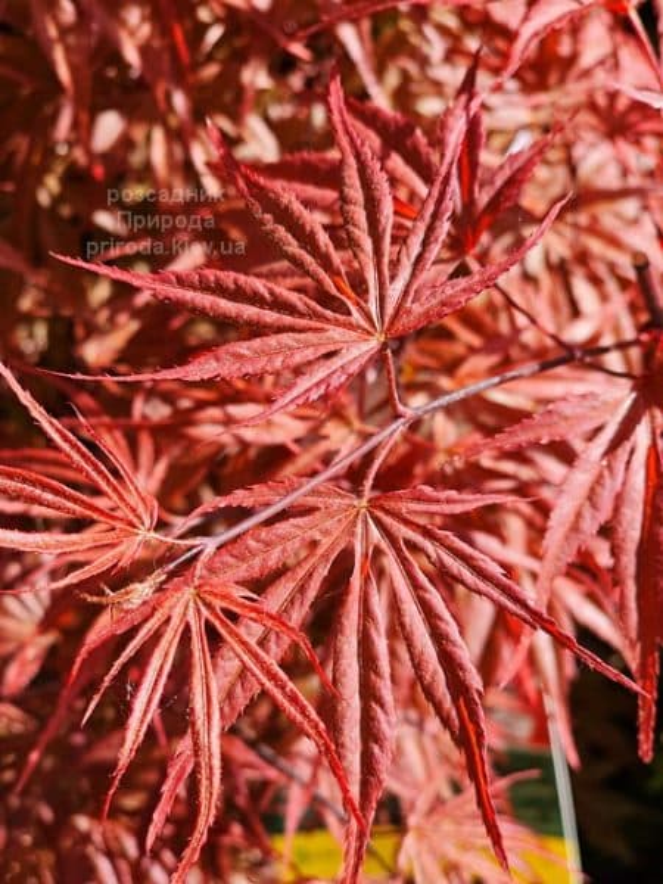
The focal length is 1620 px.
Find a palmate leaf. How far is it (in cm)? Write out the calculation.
Position in the image: (335, 274)
Edge pixels: (78, 376), (538, 151)
Span in pixels = √((538 − 78)² + (376 − 151)²) = 512 px
True span ≈ 8.2 cm
Depth = focal length × true span / span in pixels = 1620 × 8.2 / 512 = 25.9 cm
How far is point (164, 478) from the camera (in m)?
0.35
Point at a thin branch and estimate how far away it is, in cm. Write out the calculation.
Position in the image: (389, 432)
Edge pixels: (164, 569), (637, 339)
Span in pixels = √((637 − 164)² + (569 − 339)²) = 526 px
True span ≈ 8.6 cm
Depth = focal length × true span / span in pixels = 1620 × 8.6 / 526 = 26.5 cm
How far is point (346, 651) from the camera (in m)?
0.26
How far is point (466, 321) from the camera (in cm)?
37.5
